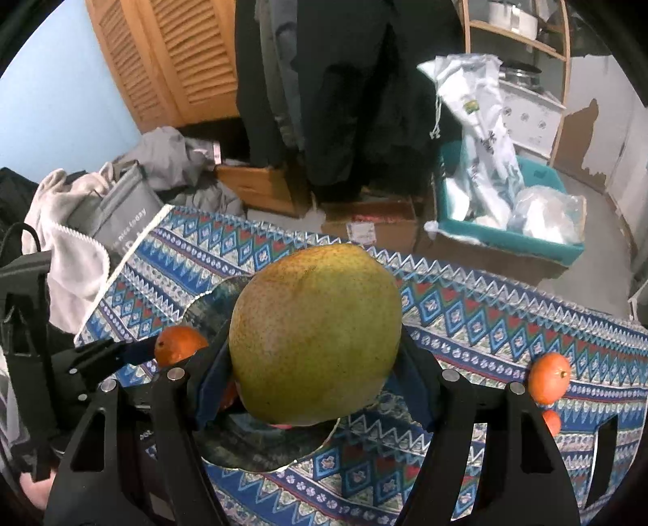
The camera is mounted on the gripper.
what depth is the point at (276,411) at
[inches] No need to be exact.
3 inches.

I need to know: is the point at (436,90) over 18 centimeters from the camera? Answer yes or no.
Yes.

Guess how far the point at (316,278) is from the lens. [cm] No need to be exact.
8 centimeters.

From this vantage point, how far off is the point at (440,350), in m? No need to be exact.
0.24 meters.

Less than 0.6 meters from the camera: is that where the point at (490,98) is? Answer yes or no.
Yes.

